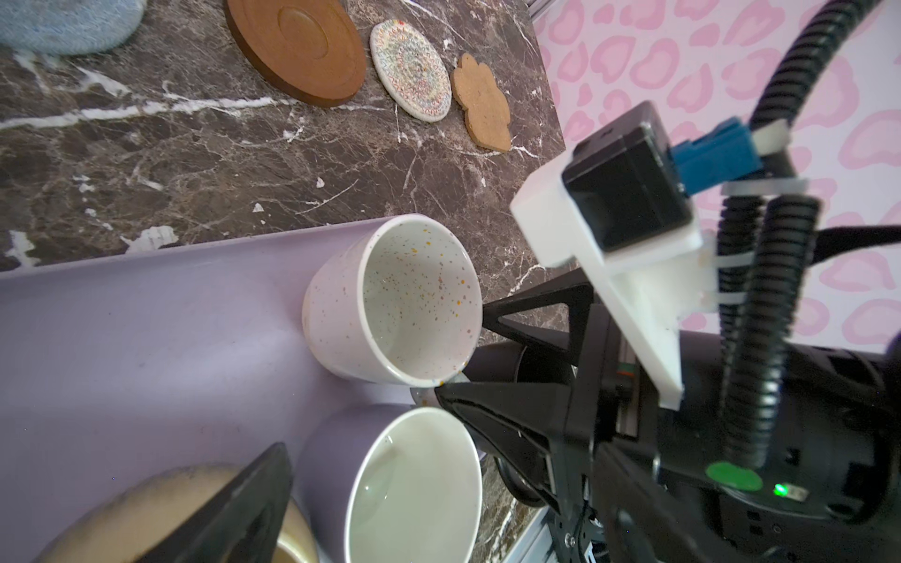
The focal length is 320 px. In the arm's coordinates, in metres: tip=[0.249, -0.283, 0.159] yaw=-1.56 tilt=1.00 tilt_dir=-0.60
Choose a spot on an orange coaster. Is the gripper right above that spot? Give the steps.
Orange coaster: at (298, 38)
Where the gripper would land: (278, 423)
Gap right in the picture ≈ -0.025 m (as if seen from straight overhead; perspective puts the point's pixel right of the landing spot)
Gap up in the picture ≈ 0.271 m
Picture right, in the arm's axes = (cos(yaw), sin(yaw)) = (cos(-1.56), sin(-1.56)) = (0.011, -1.000)
Picture up, in the arm's axes = (-sin(yaw), cos(yaw)) = (1.000, 0.011)
Move = gap right × picture right + gap up × picture up = -0.025 × (0.011, -1.000) + 0.271 × (1.000, 0.011) = (0.271, 0.028) m
Goal = tip + move = (0.249, -0.283) + (0.271, 0.028) = (0.520, -0.255) m
Length of the move = √(0.271² + 0.028²) = 0.272 m
Lined up (within 0.02 m)? 0.272 ≥ 0.02, so no
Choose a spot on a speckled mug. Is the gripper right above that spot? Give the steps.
Speckled mug: at (405, 282)
Where the gripper would land: (278, 423)
Gap right in the picture ≈ 0.067 m
Gap up in the picture ≈ 0.091 m
Picture right, in the arm's axes = (cos(yaw), sin(yaw)) = (cos(-1.56), sin(-1.56)) = (0.011, -1.000)
Picture up, in the arm's axes = (-sin(yaw), cos(yaw)) = (1.000, 0.011)
Move = gap right × picture right + gap up × picture up = 0.067 × (0.011, -1.000) + 0.091 × (1.000, 0.011) = (0.092, -0.066) m
Goal = tip + move = (0.249, -0.283) + (0.092, -0.066) = (0.341, -0.349) m
Length of the move = √(0.092² + (-0.066)²) = 0.113 m
Lined up (within 0.02 m)? 0.113 ≥ 0.02, so no
